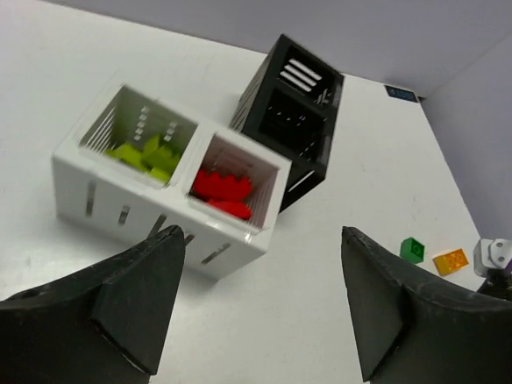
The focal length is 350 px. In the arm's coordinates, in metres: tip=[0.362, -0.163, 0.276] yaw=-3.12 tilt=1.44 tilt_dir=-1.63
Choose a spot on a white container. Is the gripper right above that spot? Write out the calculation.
White container: at (102, 194)
Where the gripper would land: (141, 328)
Gap right in the picture ≈ -0.067 m
Gap up in the picture ≈ 0.085 m
Picture right, in the arm's axes = (cos(yaw), sin(yaw)) = (cos(-3.12), sin(-3.12)) = (-1.000, -0.022)
Picture up, in the arm's axes = (-sin(yaw), cos(yaw)) = (0.022, -1.000)
Move = gap right × picture right + gap up × picture up = -0.067 × (-1.000, -0.022) + 0.085 × (0.022, -1.000) = (0.069, -0.084) m
Goal = tip + move = (0.362, -0.163) + (0.069, -0.084) = (0.431, -0.247) m
Distance to move = √(0.069² + (-0.084)²) = 0.109 m
Lined up (within 0.02 m)? 0.109 ≥ 0.02, so no
